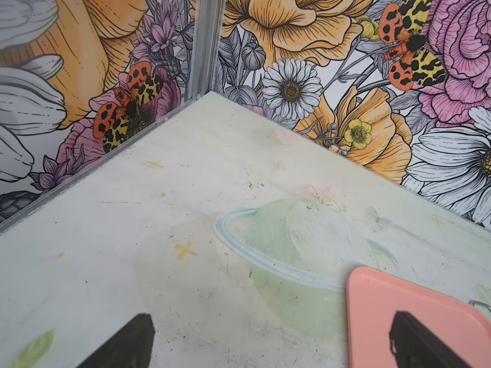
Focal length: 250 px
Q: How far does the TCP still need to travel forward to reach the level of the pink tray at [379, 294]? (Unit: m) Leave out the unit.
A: 0.165
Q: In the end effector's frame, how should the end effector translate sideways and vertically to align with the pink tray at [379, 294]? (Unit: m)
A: right 0.135 / down 0.171
